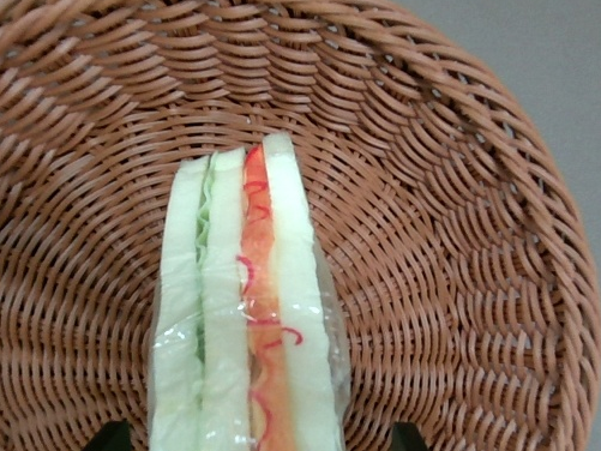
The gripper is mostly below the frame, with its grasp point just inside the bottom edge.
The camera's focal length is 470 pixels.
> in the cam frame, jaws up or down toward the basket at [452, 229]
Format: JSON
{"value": "up"}
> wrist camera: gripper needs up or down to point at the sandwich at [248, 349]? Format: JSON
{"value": "up"}
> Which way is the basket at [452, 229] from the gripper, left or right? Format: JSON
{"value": "right"}
